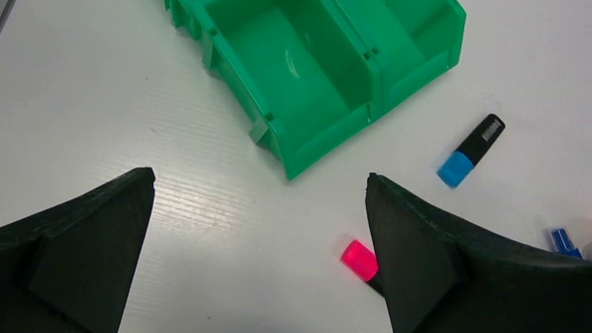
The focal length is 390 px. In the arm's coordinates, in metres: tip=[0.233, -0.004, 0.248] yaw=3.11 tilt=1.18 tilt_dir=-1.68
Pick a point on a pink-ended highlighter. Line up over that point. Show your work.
Pink-ended highlighter: at (358, 257)
Where the gripper would land: (220, 224)
Offset right in the picture ≈ 0.131 m
Offset up in the picture ≈ -0.030 m
Picture right, in the arm's axes = (cos(yaw), sin(yaw)) = (cos(3.11), sin(3.11)) = (-1.000, 0.032)
Picture up, in the arm's axes = (-sin(yaw), cos(yaw)) = (-0.032, -1.000)
Move = offset right · picture right + offset up · picture up = 0.131 · (-1.000, 0.032) + (-0.030) · (-0.032, -1.000) = (-0.130, 0.034) m
Goal = tip + move = (0.233, -0.004) + (-0.130, 0.034) = (0.103, 0.030) m
Length of the move = √((-0.130)² + 0.034²) = 0.134 m
Lined up to begin with (within 0.02 m)? 0.134 ≥ 0.02, so no
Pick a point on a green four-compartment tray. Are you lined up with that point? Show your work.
Green four-compartment tray: at (314, 3)
Where the gripper would land: (220, 224)
Offset right in the picture ≈ 0.076 m
Offset up in the picture ≈ 0.204 m
Picture right, in the arm's axes = (cos(yaw), sin(yaw)) = (cos(3.11), sin(3.11)) = (-1.000, 0.032)
Picture up, in the arm's axes = (-sin(yaw), cos(yaw)) = (-0.032, -1.000)
Move = offset right · picture right + offset up · picture up = 0.076 · (-1.000, 0.032) + 0.204 · (-0.032, -1.000) = (-0.083, -0.202) m
Goal = tip + move = (0.233, -0.004) + (-0.083, -0.202) = (0.150, -0.206) m
Length of the move = √((-0.083)² + (-0.202)²) = 0.218 m
Lined up (within 0.02 m)? 0.218 ≥ 0.02, so no
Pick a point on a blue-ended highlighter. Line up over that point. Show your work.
Blue-ended highlighter: at (464, 160)
Where the gripper would land: (220, 224)
Offset right in the picture ≈ 0.258 m
Offset up in the picture ≈ 0.071 m
Picture right, in the arm's axes = (cos(yaw), sin(yaw)) = (cos(3.11), sin(3.11)) = (-1.000, 0.032)
Picture up, in the arm's axes = (-sin(yaw), cos(yaw)) = (-0.032, -1.000)
Move = offset right · picture right + offset up · picture up = 0.258 · (-1.000, 0.032) + 0.071 · (-0.032, -1.000) = (-0.260, -0.063) m
Goal = tip + move = (0.233, -0.004) + (-0.260, -0.063) = (-0.027, -0.067) m
Length of the move = √((-0.260)² + (-0.063)²) = 0.268 m
Lined up to begin with (within 0.02 m)? 0.268 ≥ 0.02, so no
